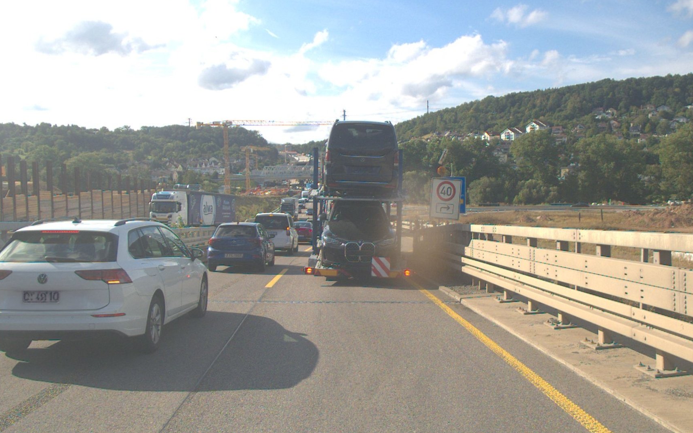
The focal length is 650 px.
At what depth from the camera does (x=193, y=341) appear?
8.03m

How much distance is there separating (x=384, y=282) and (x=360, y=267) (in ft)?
3.28

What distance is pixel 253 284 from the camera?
15.4 m

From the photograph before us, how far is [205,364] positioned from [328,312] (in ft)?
13.3

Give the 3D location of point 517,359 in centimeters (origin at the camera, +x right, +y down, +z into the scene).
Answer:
(187, 149, 715)

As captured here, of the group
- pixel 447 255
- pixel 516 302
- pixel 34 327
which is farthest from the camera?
pixel 447 255

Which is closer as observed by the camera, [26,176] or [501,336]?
[501,336]

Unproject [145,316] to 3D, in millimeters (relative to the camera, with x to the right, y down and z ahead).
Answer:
(-2130, 1010, 6907)

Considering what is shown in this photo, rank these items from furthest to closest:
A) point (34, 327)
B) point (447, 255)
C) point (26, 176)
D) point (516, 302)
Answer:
point (26, 176)
point (447, 255)
point (516, 302)
point (34, 327)

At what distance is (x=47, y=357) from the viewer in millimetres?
6324

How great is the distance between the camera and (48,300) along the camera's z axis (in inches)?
252

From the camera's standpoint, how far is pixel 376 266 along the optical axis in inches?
585

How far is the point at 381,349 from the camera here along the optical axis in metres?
7.64

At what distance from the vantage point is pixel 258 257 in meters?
18.9

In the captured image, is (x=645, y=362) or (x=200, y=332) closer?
(x=645, y=362)

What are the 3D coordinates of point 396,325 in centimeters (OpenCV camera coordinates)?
(71, 149, 934)

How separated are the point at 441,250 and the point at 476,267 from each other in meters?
3.74

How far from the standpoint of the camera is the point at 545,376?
645 centimetres

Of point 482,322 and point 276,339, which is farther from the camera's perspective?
point 482,322

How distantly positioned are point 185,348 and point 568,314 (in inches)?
199

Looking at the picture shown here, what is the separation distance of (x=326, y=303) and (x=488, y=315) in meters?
2.92

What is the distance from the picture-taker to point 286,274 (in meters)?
18.8

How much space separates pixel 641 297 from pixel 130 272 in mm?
5153
